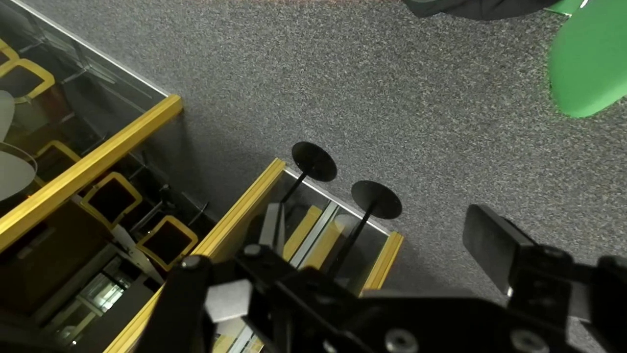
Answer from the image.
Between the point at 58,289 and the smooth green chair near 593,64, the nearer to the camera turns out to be the smooth green chair near 593,64.
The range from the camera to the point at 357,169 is 2.04 metres.
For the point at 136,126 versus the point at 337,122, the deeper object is the point at 136,126.
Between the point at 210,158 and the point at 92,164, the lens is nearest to the point at 92,164.
